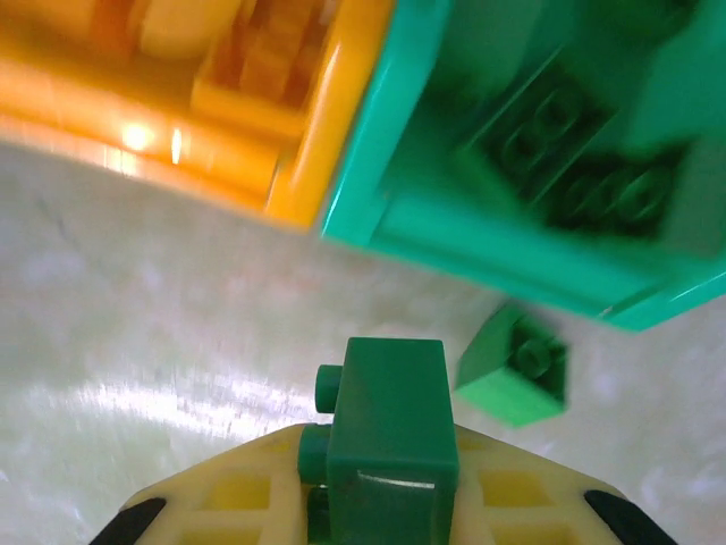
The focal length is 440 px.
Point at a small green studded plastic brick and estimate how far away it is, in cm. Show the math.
Location: (513, 366)
Endpoints: (473, 342), (565, 402)
Apparent span = sqrt((565 - 473)^2 + (402 - 342)^2) = 110 px
Real span: about 4.0 cm
Depth = focal length * real span / apparent span = 440 * 4.0 / 110 = 16.0 cm
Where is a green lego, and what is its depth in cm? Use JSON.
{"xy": [387, 468], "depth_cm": 6.2}
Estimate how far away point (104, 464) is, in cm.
17.6
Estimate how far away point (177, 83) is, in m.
0.121
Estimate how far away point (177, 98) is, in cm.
12.0
